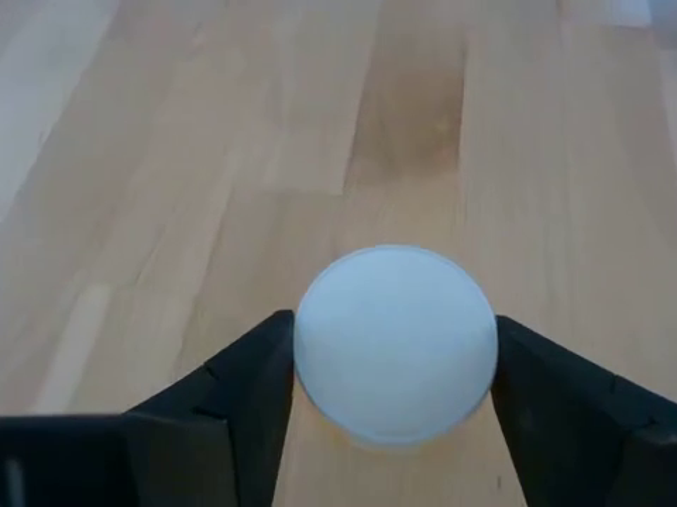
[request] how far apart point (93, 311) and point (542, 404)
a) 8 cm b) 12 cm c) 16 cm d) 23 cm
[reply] c) 16 cm
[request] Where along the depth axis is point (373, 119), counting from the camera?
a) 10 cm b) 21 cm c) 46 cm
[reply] b) 21 cm
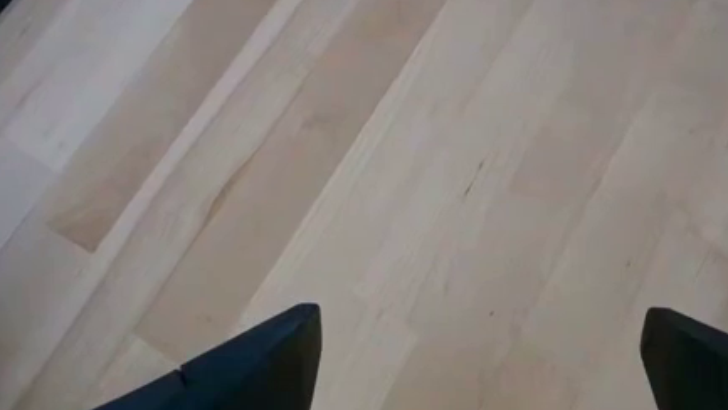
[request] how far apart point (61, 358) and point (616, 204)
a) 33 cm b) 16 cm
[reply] a) 33 cm
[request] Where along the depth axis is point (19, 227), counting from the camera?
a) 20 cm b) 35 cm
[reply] b) 35 cm
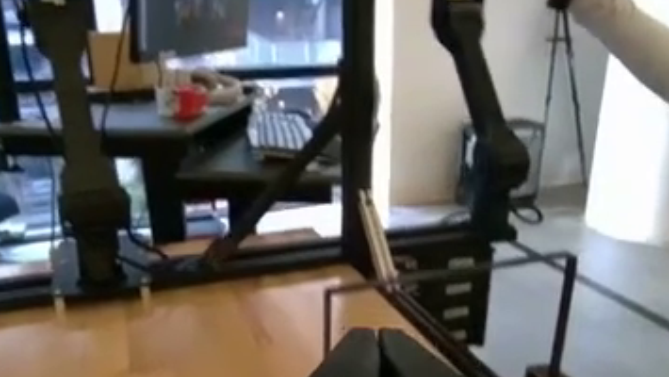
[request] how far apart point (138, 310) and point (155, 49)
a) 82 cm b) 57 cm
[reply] b) 57 cm
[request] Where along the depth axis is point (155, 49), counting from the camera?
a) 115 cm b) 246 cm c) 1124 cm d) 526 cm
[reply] a) 115 cm
